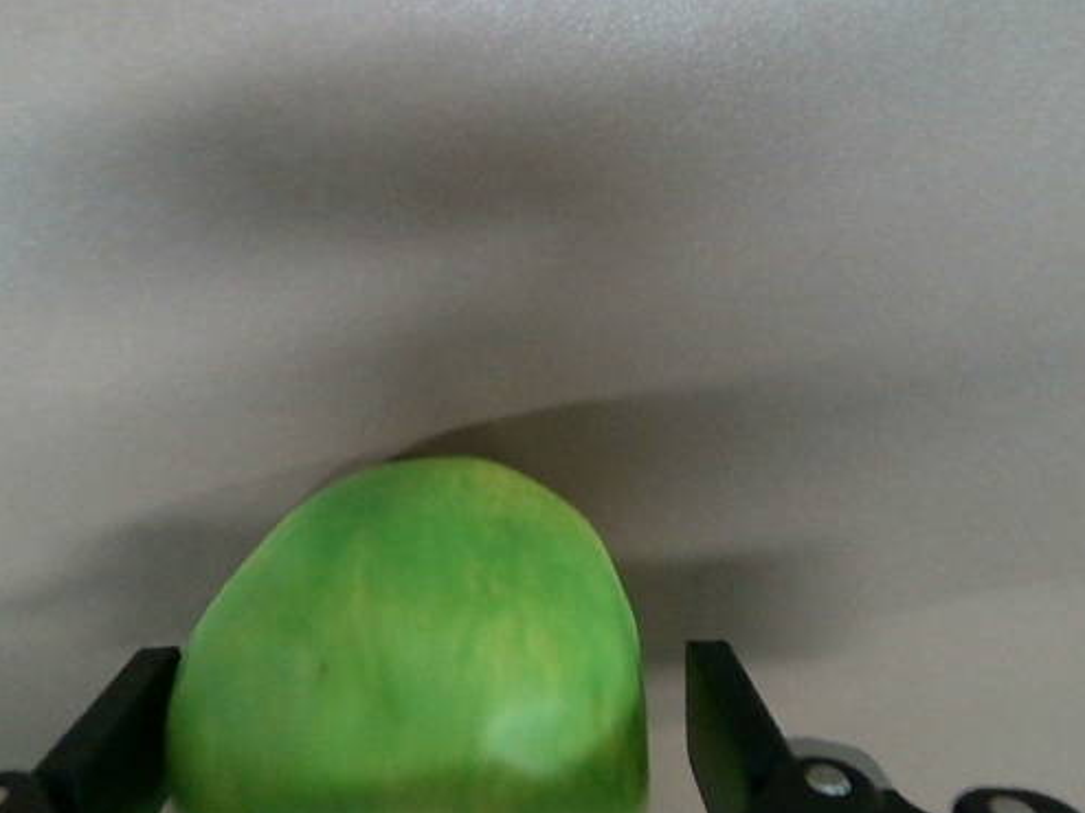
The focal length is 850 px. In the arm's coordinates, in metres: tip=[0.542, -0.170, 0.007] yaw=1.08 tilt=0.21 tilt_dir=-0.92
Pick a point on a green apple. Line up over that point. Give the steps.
Green apple: at (407, 697)
Going straight down, the gripper lands at: (447, 611)
Error right in the picture ≈ 0.003 m
Error up in the picture ≈ 0.026 m (measured parallel to the ground, though from here the point appears below the landing spot)
Picture right, in the arm's axes = (cos(yaw), sin(yaw)) = (cos(1.08), sin(1.08)) = (0.471, 0.882)
Picture up, in the arm's axes = (-sin(yaw), cos(yaw)) = (-0.882, 0.471)
Move = error right × picture right + error up × picture up = 0.003 × (0.471, 0.882) + 0.026 × (-0.882, 0.471) = (-0.022, 0.015) m
New position = tip + move = (0.542, -0.170) + (-0.022, 0.015) = (0.520, -0.155) m
Distance to move = √((-0.022)² + 0.015²) = 0.027 m
Lined up to begin with (within 0.02 m)? 0.027 ≥ 0.02, so no
